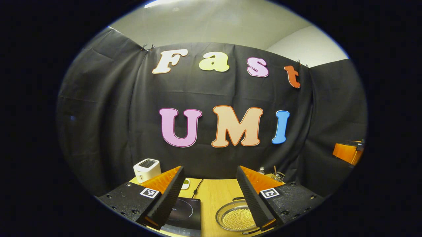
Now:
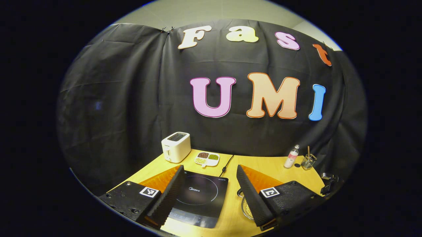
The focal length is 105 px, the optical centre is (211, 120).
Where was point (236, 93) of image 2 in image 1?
[202, 125]
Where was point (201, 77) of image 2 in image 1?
[170, 108]
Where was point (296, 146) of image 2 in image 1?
[261, 168]
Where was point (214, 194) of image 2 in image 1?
[190, 212]
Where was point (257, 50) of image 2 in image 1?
[226, 81]
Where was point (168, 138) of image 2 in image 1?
[139, 164]
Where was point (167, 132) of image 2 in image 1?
[138, 157]
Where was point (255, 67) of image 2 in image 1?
[221, 100]
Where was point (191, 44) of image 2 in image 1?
[165, 70]
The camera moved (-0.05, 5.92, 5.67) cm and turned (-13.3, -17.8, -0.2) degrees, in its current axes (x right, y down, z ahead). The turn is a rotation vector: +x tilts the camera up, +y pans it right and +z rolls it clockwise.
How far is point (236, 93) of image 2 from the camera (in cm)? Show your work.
Match in image 1: (202, 125)
Lens distortion: too large to triangulate
Depth by eye ~ 59.2 cm
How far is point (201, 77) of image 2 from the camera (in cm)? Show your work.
Match in image 1: (170, 108)
Lens distortion: too large to triangulate
Depth by eye ~ 63.1 cm
